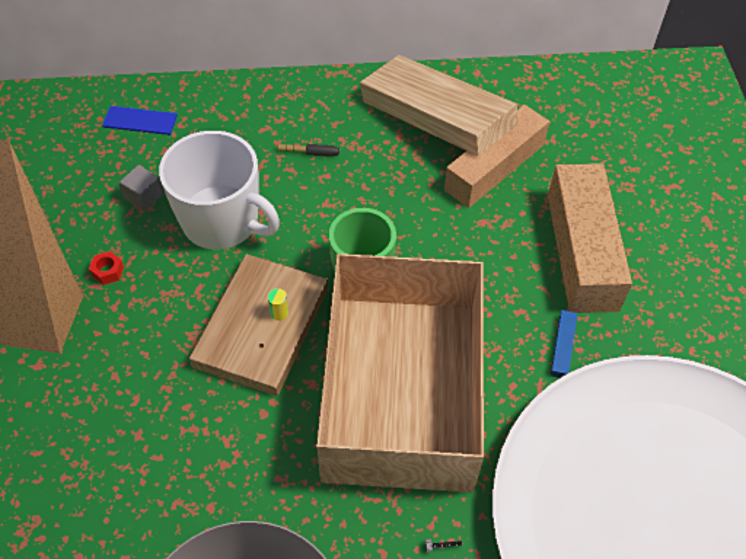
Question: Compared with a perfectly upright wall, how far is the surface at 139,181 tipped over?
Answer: 89°

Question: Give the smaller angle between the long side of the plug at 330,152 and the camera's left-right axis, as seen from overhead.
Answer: 5°

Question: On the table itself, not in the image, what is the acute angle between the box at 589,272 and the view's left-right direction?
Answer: 88°

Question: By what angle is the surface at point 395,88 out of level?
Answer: 14°

